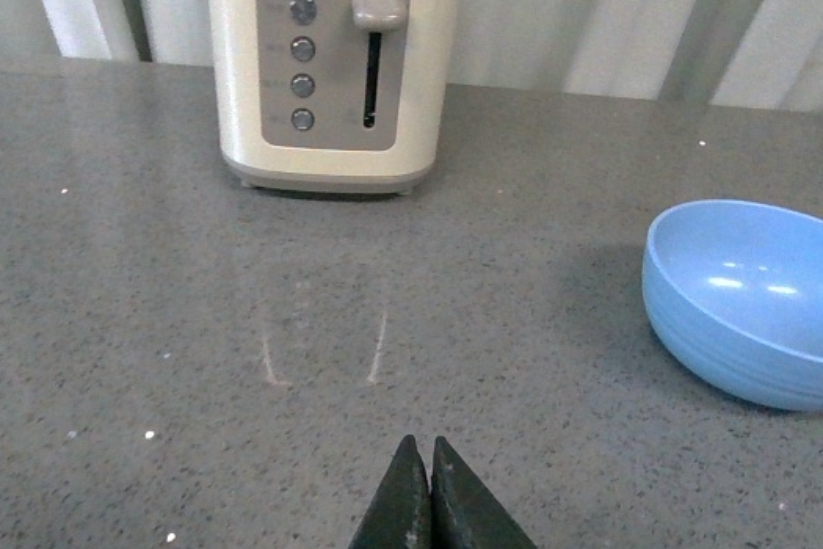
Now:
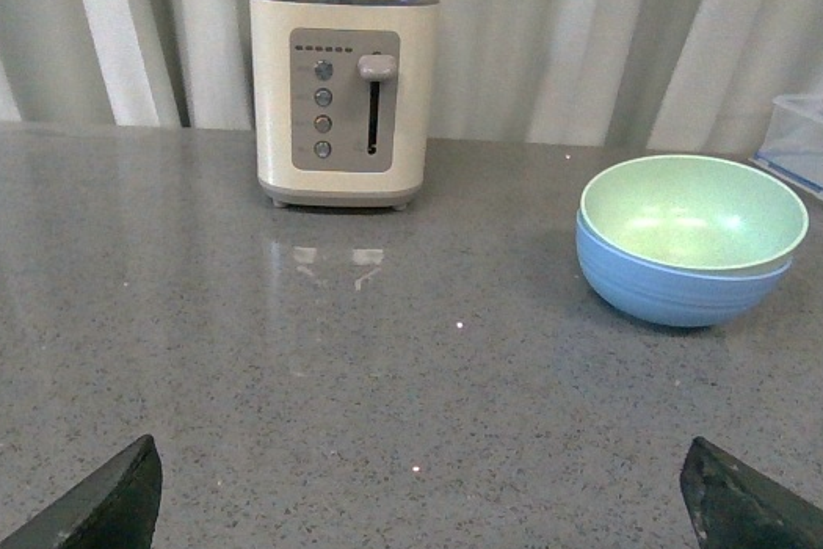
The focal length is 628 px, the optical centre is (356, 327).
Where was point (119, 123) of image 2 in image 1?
[62, 53]
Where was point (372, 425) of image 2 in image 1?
out of view
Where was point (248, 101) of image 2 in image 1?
hidden
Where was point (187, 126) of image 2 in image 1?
[146, 59]
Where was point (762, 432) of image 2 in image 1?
out of view
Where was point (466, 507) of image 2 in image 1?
out of view
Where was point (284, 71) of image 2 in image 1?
[249, 10]
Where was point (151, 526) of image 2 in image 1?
on the gripper
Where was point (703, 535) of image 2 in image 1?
on the gripper
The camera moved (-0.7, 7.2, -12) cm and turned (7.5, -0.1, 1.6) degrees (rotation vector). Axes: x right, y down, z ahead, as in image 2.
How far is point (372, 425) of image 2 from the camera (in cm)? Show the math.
Same point in image 1: out of view, so can't triangulate
Estimated depth ~ 33.1 cm
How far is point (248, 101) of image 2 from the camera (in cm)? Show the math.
Same point in image 1: hidden, so can't triangulate
Estimated depth ~ 75.5 cm
